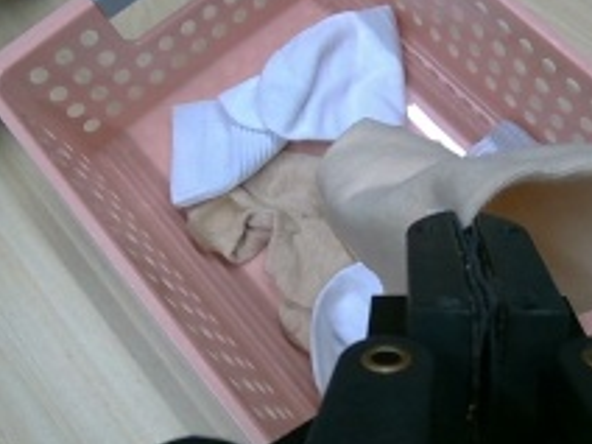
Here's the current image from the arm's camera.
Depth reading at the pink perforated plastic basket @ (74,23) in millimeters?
312

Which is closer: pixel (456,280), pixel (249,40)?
pixel (456,280)

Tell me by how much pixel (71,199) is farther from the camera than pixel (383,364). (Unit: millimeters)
204

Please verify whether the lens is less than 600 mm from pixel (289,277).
yes

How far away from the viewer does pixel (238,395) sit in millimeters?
239

